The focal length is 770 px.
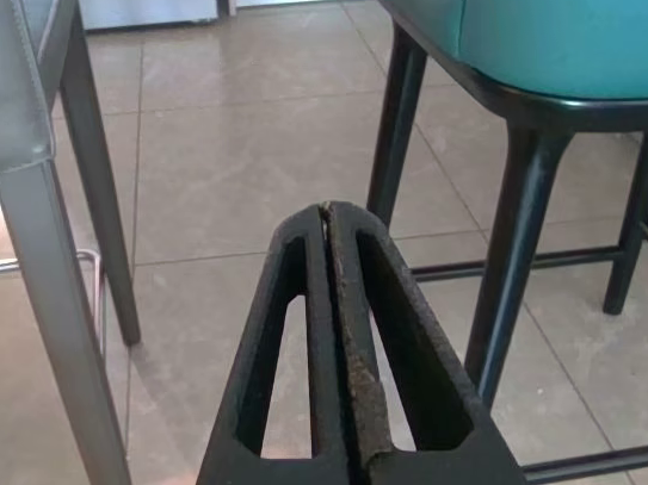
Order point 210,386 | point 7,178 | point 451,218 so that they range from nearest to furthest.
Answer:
point 7,178 < point 210,386 < point 451,218

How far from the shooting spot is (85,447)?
2.154ft

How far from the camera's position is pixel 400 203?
4.723 feet

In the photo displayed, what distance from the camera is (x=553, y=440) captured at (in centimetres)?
98.5

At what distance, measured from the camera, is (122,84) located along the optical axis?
188.3 cm

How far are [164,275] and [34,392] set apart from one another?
30.1 centimetres

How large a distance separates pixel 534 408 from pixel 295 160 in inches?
29.40

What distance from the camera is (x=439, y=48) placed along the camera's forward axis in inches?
24.45

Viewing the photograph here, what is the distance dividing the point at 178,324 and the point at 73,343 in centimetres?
57.5

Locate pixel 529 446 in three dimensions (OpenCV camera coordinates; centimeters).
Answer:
(25.4, 25.5, 97.9)

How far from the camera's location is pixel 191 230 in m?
1.365

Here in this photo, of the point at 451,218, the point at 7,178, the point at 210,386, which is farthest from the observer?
the point at 451,218

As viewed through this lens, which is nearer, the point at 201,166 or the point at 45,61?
the point at 45,61

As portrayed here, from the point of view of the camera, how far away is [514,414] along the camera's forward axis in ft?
3.355

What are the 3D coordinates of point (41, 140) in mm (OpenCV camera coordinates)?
(-187, -68, 500)

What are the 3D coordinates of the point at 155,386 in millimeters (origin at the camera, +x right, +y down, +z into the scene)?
(-233, 200, 1052)

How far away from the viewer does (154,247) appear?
1.322m

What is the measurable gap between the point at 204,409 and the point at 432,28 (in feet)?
2.031

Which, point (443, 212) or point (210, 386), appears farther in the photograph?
point (443, 212)

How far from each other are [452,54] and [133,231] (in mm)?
895

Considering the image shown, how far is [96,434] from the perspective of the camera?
64.2cm

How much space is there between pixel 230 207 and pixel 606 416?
73.1 centimetres
